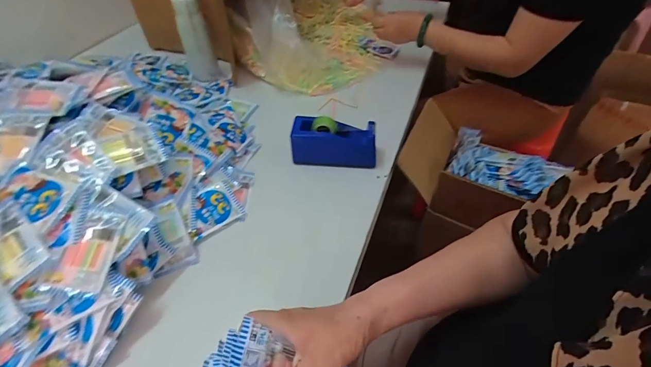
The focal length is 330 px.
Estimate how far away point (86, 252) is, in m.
0.383
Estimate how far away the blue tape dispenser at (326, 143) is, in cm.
59.7
